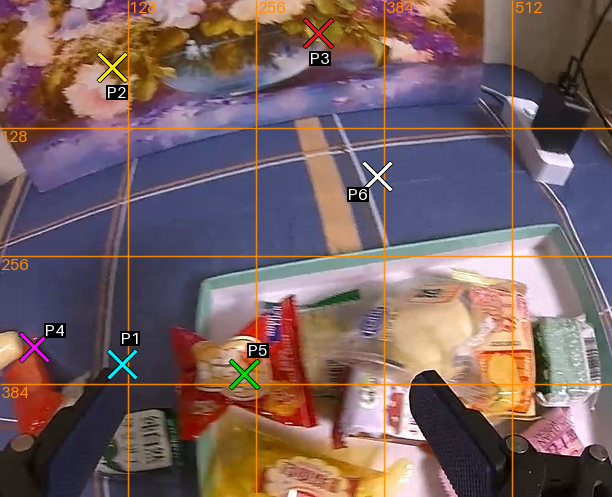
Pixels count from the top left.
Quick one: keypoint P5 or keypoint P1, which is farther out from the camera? keypoint P1
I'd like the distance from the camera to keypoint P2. 0.277 metres
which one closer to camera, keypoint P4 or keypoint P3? keypoint P4
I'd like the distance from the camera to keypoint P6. 0.309 metres
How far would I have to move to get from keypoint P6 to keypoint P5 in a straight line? 0.219 metres
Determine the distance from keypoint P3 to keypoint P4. 0.413 metres
